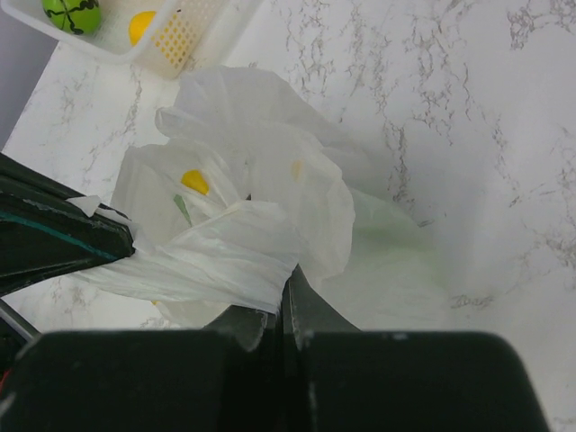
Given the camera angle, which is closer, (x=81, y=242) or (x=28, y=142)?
(x=81, y=242)

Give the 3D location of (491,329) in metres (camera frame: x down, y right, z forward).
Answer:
(0.106, 0.193, 0.327)

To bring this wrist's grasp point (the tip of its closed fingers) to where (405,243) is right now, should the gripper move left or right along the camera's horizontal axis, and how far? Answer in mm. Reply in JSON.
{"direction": "right", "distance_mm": 127}

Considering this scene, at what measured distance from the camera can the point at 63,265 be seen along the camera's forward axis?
123mm

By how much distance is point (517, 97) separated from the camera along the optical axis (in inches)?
14.31

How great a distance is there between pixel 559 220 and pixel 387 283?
0.558ft

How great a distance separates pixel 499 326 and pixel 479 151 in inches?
6.88

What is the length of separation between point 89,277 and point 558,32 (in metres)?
0.477

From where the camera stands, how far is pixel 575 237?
32.1cm

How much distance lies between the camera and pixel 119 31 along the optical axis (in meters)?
0.590

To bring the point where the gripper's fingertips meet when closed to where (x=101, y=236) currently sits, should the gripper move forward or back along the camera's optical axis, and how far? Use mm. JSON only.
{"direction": "back", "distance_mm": 26}

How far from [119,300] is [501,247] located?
1.536 ft

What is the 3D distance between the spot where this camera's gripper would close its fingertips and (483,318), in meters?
0.274

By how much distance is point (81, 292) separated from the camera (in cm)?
50.5

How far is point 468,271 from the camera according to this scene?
34.4cm

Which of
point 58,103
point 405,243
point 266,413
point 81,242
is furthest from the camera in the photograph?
point 58,103

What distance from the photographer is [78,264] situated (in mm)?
125

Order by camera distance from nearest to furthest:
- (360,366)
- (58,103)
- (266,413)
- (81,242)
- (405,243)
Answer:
(360,366)
(266,413)
(81,242)
(405,243)
(58,103)

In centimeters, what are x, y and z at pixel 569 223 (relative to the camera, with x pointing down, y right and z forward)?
(0.6, 26.4, 32.5)

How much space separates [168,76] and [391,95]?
0.324m

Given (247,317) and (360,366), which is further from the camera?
(247,317)

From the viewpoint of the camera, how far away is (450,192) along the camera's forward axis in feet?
1.200

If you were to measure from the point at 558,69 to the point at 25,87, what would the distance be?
0.850 meters

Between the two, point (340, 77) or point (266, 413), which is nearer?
point (266, 413)

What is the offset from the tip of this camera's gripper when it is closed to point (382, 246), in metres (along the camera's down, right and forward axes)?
(0.010, 0.105, 0.227)

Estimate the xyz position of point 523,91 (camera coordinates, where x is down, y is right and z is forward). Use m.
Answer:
(-0.131, 0.247, 0.363)

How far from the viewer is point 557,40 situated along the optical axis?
0.363 meters
